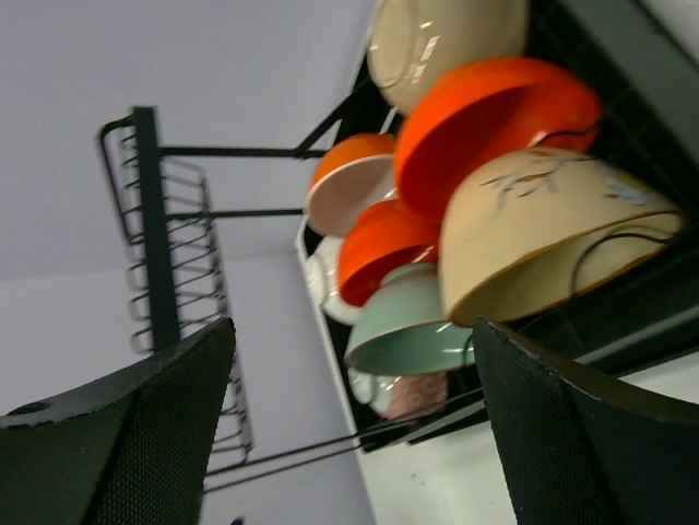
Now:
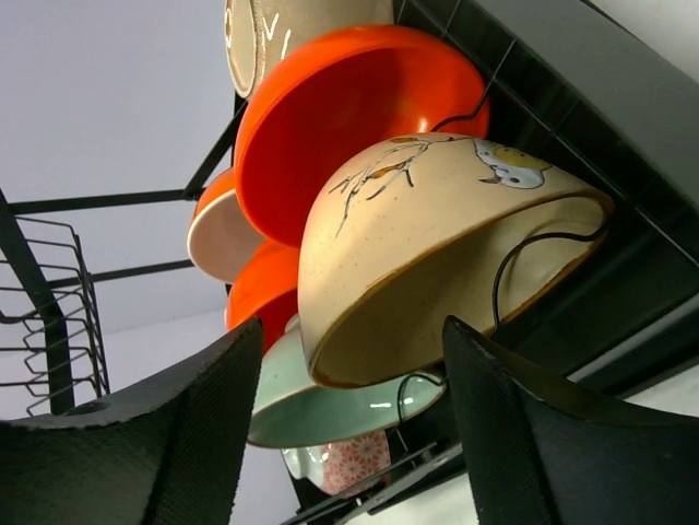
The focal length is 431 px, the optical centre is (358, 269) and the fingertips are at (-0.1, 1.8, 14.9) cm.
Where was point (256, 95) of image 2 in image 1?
[421, 102]
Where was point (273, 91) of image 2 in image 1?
[443, 107]
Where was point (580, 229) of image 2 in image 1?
[656, 233]
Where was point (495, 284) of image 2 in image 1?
[576, 265]
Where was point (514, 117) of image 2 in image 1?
[614, 136]
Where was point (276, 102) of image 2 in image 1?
[446, 117]
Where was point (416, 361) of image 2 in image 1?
[501, 317]
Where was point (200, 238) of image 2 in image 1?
[317, 197]
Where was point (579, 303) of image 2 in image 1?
[638, 288]
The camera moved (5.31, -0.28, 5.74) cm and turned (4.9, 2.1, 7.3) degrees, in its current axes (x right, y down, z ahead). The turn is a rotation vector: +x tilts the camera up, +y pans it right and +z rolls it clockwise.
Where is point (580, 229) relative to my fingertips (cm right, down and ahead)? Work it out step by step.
Match in image 1: (656, 233)
Lens distortion: too large to triangulate
Estimated depth: about 15.6 cm
Right of the camera = (x - centre x) * depth / focal length = (580 - 358) * 15.6 / 431 = 8.0 cm
Down from the camera = (y - centre y) * depth / focal length = (229 - 269) * 15.6 / 431 = -1.4 cm
Offset = (right, down, depth) - fingertips = (8.0, -1.4, 15.6) - (-0.1, 1.8, 14.9) = (8.1, -3.2, 0.7) cm
If I closed now, would that point be between the fingertips? no
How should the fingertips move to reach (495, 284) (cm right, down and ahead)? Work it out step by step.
Match in image 1: (576, 265)
Lens distortion: small
With the camera's turn undone = (576, 265) rotated by (-4.9, -2.1, -7.3) degrees = (557, 275)
Shift in x = 557 - 495 = 62 px
Pixels from centre = 557 - 358 = 199 px
Depth = (focal length * move right - pixels from centre * move ahead) / shift = (431 * 5.31 - 199 * 5.74) / 62 = (2288.61 - 1142.26) / 62 = 1146.35 / 62 = 18.5 cm
Right of the camera = (x - centre x) * depth / focal length = (495 - 358) * 18.5 / 431 = 5.9 cm
Down from the camera = (y - centre y) * depth / focal length = (284 - 269) * 18.5 / 431 = 0.6 cm
Offset = (right, down, depth) - fingertips = (5.9, 0.6, 18.5) - (-0.1, 1.8, 14.9) = (6.0, -1.2, 3.6) cm
If I closed now, would that point be between the fingertips? no
